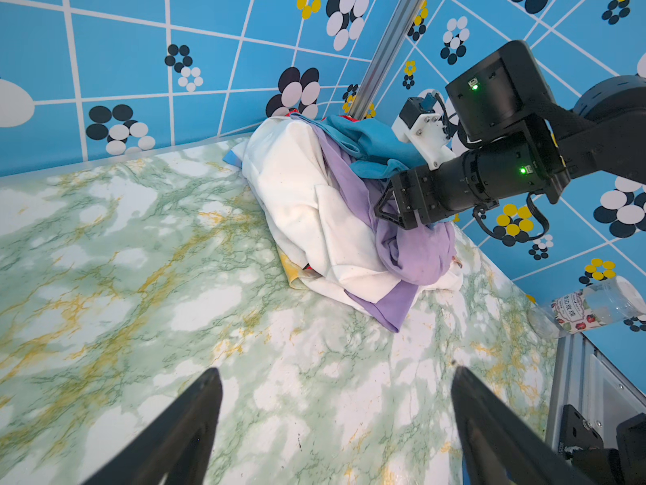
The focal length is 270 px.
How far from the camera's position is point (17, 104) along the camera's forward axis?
31.4 cm

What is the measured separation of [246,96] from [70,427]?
47.8cm

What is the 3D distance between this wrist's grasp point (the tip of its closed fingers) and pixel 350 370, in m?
0.296

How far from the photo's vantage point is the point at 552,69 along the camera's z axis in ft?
1.560

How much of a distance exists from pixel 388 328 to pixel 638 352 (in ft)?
1.930

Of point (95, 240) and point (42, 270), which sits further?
point (95, 240)

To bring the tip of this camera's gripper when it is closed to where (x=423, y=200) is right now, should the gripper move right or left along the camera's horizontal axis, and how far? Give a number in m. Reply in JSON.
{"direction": "right", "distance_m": 0.114}

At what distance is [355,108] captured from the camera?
748 millimetres

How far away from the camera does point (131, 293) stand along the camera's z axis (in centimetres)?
32.1

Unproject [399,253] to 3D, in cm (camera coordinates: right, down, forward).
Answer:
(11.1, 1.3, 38.6)

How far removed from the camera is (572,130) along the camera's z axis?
197 millimetres

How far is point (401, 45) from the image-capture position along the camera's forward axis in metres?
0.630

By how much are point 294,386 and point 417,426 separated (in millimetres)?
172

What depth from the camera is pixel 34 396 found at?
25.6 centimetres

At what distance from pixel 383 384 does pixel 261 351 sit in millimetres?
171

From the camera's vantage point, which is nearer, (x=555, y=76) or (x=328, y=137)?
(x=328, y=137)

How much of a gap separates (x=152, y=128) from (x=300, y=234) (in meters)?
0.290

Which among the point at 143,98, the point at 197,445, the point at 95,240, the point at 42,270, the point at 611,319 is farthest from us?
the point at 611,319

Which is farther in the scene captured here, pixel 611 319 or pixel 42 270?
pixel 611 319

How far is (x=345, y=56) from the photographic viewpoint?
0.591 metres

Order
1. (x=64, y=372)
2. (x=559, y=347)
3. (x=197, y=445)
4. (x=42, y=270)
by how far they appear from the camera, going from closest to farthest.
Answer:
(x=197, y=445), (x=64, y=372), (x=42, y=270), (x=559, y=347)

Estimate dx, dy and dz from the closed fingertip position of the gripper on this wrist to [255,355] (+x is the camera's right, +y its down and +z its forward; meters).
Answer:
(-0.083, 0.079, 0.239)

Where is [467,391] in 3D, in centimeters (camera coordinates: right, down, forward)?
(4.4, 4.2, 8.3)

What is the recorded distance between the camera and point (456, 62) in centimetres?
57.1

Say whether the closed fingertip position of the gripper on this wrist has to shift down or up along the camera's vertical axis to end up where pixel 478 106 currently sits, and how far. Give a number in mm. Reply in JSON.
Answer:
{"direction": "up", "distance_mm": 160}

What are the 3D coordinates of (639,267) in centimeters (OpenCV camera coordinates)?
(61.7, 4.7, 50.3)

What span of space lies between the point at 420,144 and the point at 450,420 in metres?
0.354
